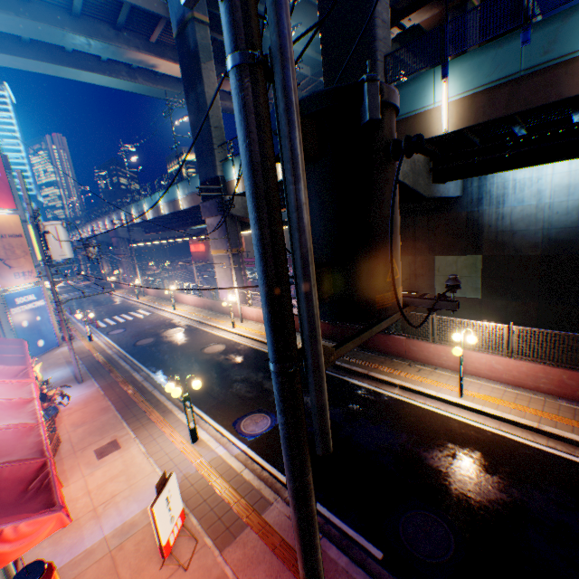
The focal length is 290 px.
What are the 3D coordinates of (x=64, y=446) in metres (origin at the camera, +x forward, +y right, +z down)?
(9.82, -7.63, 5.32)

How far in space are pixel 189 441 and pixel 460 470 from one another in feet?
25.7

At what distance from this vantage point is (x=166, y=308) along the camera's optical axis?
1118 inches

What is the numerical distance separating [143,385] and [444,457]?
12265mm

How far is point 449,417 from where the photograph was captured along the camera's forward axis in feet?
30.6

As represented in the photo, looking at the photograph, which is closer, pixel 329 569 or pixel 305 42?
pixel 329 569

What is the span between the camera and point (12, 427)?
4.94 metres

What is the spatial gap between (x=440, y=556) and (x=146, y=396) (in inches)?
446

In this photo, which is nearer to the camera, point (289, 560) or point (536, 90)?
point (289, 560)

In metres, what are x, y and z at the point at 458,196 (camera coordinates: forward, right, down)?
(19.16, 11.16, -6.14)

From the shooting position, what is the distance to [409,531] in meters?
6.14

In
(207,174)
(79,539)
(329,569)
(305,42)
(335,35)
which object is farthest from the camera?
(305,42)

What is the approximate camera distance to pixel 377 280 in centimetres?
213

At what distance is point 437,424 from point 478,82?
12.3 meters

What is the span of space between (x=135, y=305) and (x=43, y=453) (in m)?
31.2

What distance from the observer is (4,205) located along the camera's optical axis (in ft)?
57.7

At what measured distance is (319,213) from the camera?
2.11 meters

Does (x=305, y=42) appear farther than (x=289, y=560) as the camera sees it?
Yes

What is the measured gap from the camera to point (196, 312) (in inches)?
997

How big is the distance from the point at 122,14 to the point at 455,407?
34943mm

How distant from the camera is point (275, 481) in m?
7.71

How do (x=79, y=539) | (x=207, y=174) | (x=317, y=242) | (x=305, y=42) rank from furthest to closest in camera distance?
1. (x=305, y=42)
2. (x=207, y=174)
3. (x=79, y=539)
4. (x=317, y=242)

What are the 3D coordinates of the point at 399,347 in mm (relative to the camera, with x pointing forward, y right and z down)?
(12992, 4933, 2619)
